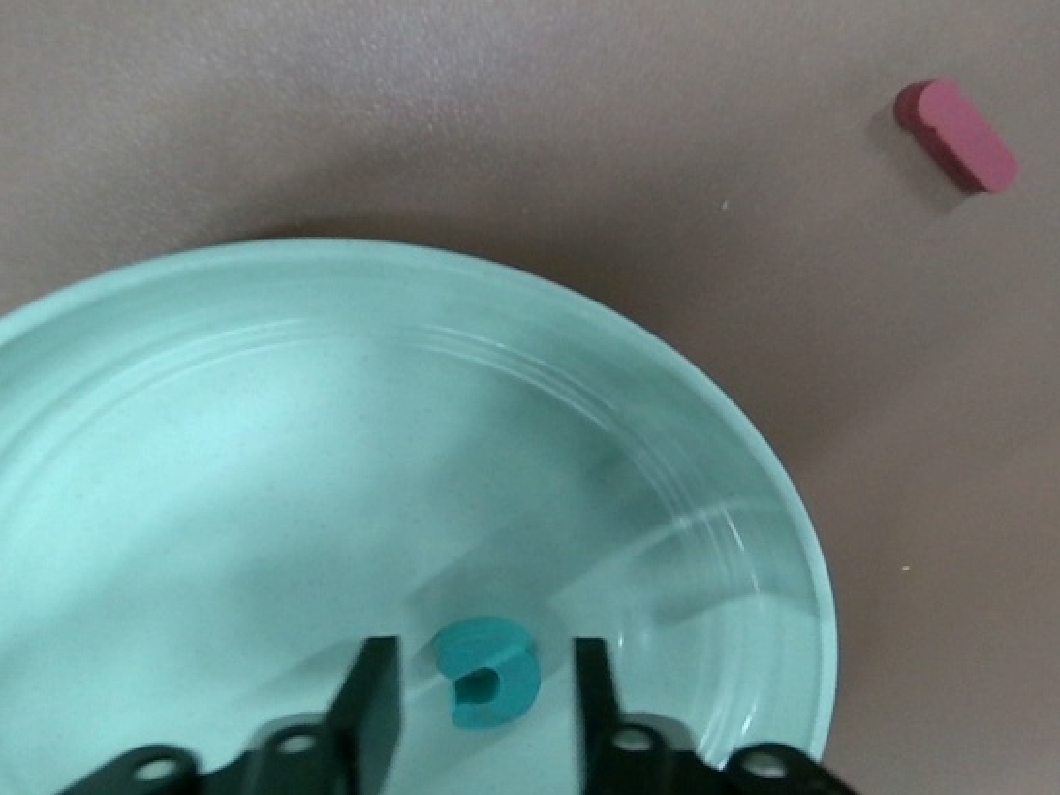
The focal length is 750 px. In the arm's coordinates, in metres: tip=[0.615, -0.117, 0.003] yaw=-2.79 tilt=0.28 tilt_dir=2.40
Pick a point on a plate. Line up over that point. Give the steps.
Plate: pixel (218, 464)
Going straight down, the gripper lands at: (484, 678)
Offset right in the image ≈ -0.048 m
Offset up in the image ≈ 0.054 m
Image right, in the arm's axes = (cos(yaw), sin(yaw)) = (cos(-2.79), sin(-2.79)) = (-0.939, -0.344)
Image up, in the arm's axes = (-sin(yaw), cos(yaw)) = (0.344, -0.939)
Move = offset right * image right + offset up * image up = -0.048 * (-0.939, -0.344) + 0.054 * (0.344, -0.939) = (0.064, -0.034) m
Target = tip + move = (0.615, -0.117) + (0.064, -0.034) = (0.679, -0.151) m
Length of the move = sqrt(0.064^2 + (-0.034)^2) = 0.072 m
Lined up already (within 0.02 m)? 0.072 >= 0.02, so no
